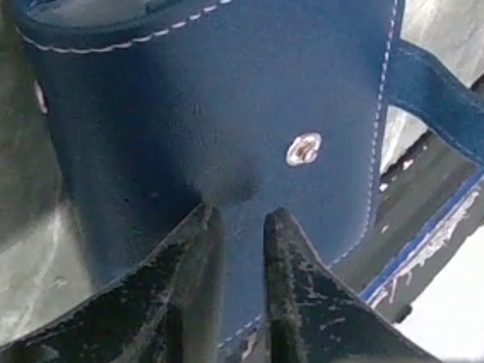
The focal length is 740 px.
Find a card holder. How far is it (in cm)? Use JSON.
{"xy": [221, 88], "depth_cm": 12.9}
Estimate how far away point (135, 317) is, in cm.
8.9
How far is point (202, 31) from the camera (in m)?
0.118
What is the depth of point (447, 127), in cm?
16.7
